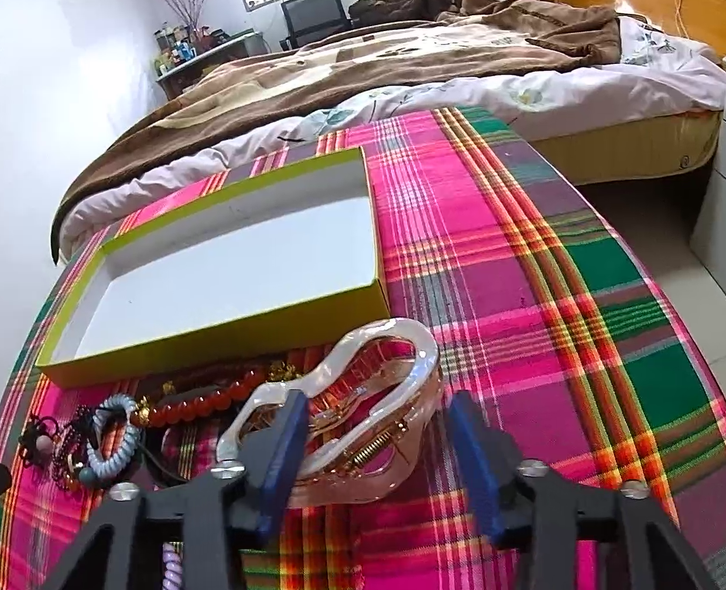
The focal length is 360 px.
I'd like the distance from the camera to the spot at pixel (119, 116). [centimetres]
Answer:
160.0
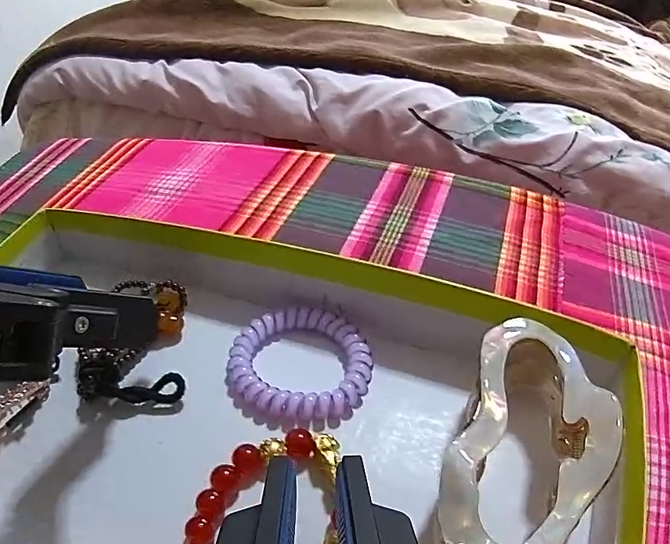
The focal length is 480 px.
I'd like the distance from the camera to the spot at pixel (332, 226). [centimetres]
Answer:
25.1
